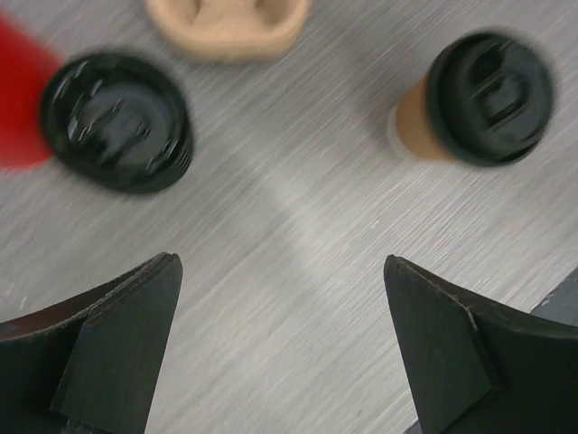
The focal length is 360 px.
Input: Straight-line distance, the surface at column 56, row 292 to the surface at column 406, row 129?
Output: About 30.8 centimetres apart.
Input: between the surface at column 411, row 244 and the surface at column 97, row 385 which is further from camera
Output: The surface at column 411, row 244 is deeper.
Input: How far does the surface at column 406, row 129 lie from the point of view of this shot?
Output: Close to 28.1 centimetres.
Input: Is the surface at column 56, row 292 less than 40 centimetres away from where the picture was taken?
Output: Yes
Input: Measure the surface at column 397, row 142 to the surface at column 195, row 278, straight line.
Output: Roughly 20.8 centimetres in a straight line.
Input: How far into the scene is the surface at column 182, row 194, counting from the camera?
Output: Roughly 29.0 centimetres.
